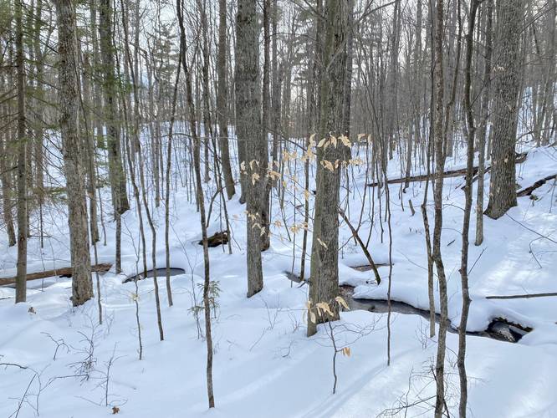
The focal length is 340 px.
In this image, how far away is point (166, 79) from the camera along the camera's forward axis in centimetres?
2220

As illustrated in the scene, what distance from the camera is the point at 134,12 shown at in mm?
12242

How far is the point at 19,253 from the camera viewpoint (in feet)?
19.4

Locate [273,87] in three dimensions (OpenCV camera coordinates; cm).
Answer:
(-17, -442, 1228)

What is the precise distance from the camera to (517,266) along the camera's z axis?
19.2ft

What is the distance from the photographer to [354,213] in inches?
429

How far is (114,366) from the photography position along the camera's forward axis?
145 inches

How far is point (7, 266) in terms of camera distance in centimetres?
922

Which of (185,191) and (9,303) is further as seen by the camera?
(185,191)

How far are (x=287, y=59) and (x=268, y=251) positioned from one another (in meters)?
10.5

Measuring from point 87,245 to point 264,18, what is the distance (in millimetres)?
5436

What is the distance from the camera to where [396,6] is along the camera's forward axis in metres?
9.59

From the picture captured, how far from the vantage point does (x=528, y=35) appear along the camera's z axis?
46.6 ft

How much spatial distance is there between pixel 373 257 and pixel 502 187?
125 inches

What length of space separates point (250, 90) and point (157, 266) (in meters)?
5.62

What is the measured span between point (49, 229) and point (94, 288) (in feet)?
27.7

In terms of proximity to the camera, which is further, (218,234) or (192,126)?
(218,234)

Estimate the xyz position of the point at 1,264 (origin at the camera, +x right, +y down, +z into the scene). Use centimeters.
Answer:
(-750, 150, 914)

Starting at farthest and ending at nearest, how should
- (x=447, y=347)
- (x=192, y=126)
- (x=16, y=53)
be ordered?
(x=16, y=53)
(x=447, y=347)
(x=192, y=126)

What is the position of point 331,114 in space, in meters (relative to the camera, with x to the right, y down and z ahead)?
(0.53, -0.94, 3.34)

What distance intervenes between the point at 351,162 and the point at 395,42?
1127 centimetres

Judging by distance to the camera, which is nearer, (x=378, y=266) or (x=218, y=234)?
(x=378, y=266)

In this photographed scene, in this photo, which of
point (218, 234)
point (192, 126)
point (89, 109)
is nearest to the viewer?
point (192, 126)
